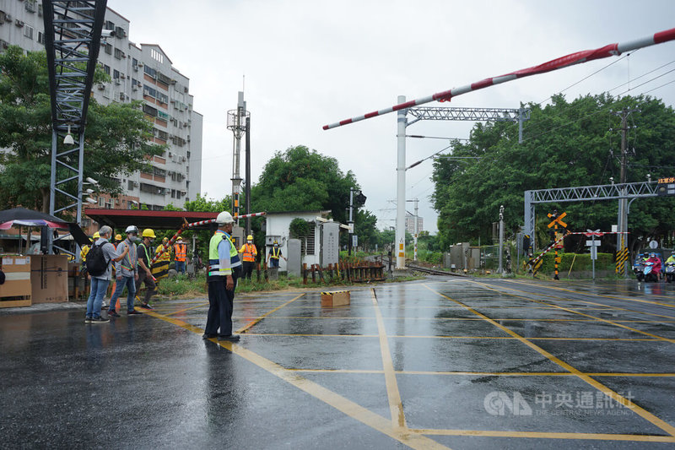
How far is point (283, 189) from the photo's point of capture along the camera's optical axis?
48.2 m

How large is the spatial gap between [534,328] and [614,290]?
13.4 m

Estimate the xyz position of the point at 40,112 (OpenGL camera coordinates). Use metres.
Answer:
(-11.18, 4.23, -18.55)

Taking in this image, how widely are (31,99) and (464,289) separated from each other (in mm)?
18907

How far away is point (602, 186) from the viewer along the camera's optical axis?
99.0ft

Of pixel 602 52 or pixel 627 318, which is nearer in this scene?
pixel 602 52

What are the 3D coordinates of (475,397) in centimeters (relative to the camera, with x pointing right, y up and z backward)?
(130, -162, -462)

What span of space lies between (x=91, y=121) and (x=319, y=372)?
18.0m

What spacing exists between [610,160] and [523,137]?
269 inches

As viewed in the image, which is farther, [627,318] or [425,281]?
[425,281]

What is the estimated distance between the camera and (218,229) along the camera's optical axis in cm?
788

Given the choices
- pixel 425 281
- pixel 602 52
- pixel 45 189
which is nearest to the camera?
pixel 602 52

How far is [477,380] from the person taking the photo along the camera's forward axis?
17.1ft

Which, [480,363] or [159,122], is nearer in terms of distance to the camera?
[480,363]

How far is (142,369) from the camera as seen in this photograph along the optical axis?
566cm

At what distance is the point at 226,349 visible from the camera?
6.71 m

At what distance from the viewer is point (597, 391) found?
15.9 ft

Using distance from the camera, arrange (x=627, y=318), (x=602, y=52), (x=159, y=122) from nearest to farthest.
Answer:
(x=602, y=52) < (x=627, y=318) < (x=159, y=122)

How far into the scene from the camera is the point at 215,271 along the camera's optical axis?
7.63 meters

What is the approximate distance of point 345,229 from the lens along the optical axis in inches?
1523

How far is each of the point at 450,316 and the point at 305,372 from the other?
5.56 meters

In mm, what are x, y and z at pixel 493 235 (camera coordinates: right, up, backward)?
(13114, -924, -41438)

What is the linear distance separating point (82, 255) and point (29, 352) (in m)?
10.6
